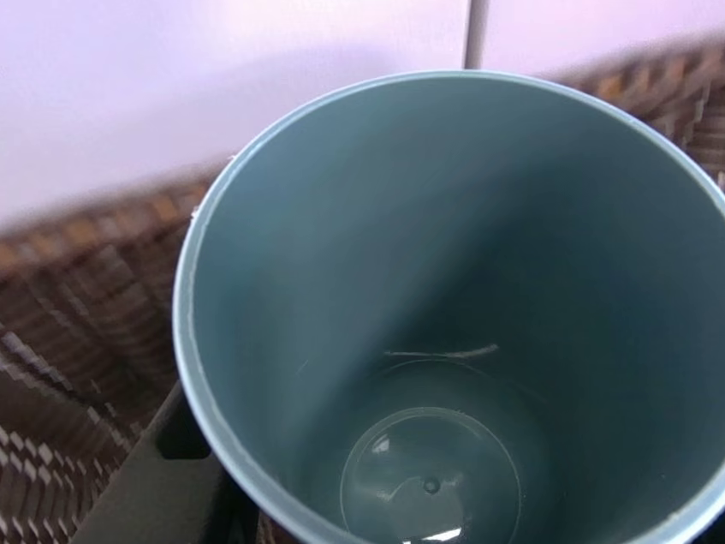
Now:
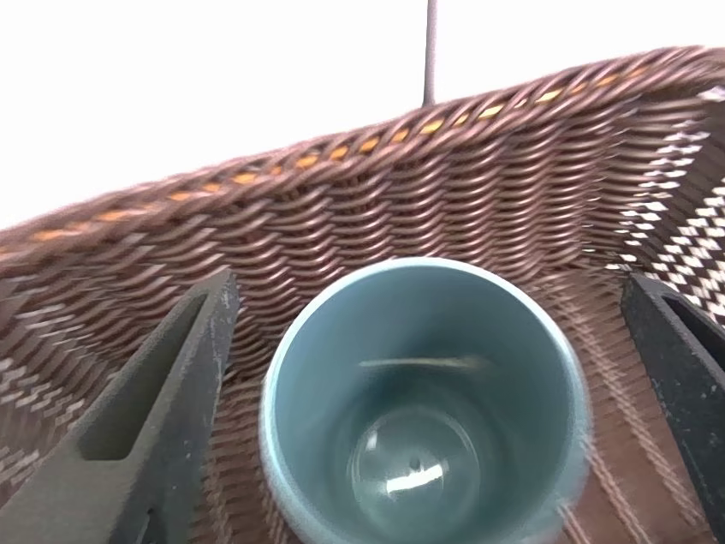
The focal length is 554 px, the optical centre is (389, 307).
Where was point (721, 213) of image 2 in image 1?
out of view
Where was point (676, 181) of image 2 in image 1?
out of view
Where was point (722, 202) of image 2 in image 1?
out of view
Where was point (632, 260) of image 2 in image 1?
hidden
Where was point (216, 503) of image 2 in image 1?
out of view
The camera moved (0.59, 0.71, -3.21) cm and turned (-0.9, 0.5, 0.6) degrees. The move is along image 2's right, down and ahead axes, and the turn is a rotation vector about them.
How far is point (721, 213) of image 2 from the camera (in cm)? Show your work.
In image 1: out of view, so can't triangulate
Depth by eye: about 21.6 cm
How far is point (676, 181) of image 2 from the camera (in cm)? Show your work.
In image 1: out of view, so can't triangulate
Depth by eye: about 22.6 cm
